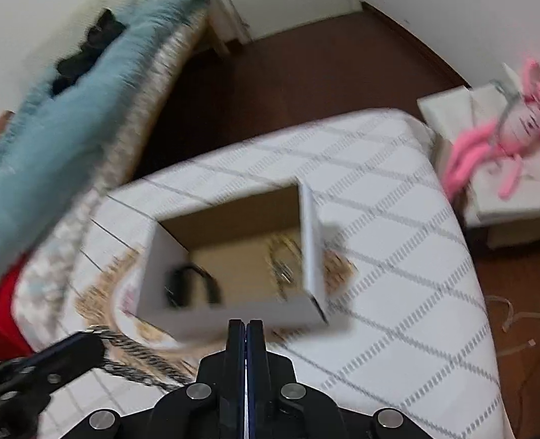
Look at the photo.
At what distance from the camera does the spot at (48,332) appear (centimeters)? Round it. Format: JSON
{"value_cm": 41}
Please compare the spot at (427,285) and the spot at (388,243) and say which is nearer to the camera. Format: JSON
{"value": "spot at (427,285)"}
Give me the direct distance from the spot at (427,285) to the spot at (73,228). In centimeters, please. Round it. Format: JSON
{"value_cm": 60}
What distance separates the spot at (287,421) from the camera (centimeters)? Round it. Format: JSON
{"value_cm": 7}
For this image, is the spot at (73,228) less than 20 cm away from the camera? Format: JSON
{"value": false}
